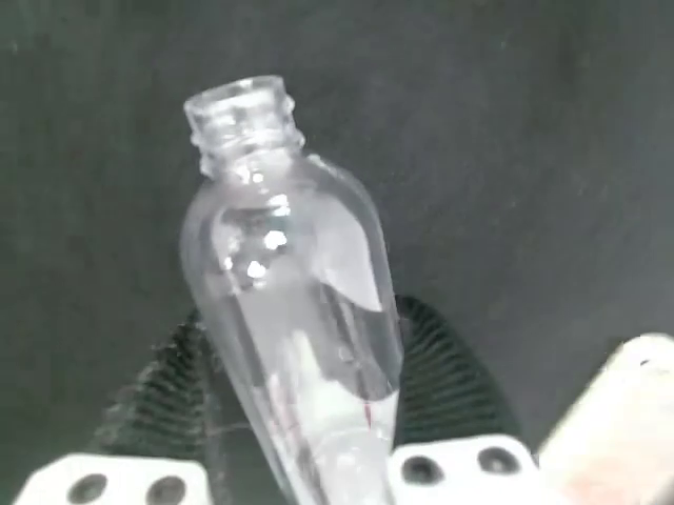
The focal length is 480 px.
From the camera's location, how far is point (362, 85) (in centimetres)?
10.7

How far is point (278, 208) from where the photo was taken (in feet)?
0.323

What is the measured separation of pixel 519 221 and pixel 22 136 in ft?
0.393

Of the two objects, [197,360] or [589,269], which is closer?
[197,360]

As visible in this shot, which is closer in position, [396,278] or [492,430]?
[492,430]

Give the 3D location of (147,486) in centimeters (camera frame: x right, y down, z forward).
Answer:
(-2.8, 3.7, 7.4)

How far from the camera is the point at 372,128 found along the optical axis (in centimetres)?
11.1

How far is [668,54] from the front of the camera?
0.400 feet

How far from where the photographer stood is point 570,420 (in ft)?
0.564

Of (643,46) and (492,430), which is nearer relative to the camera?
(492,430)

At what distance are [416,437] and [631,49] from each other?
10.7cm

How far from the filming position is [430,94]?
111 mm

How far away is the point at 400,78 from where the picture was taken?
108 mm

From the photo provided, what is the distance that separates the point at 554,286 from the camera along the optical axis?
0.474ft

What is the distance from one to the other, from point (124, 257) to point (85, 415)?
4.7 cm

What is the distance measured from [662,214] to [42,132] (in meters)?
0.164

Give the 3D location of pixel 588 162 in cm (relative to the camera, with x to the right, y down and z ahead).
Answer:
(6.9, -2.3, 12.9)

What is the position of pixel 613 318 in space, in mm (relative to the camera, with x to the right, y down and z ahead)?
(92, 23, 157)

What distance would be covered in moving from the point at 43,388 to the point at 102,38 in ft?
0.280

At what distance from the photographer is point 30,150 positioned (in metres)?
0.097

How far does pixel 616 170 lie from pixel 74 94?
13.5 centimetres
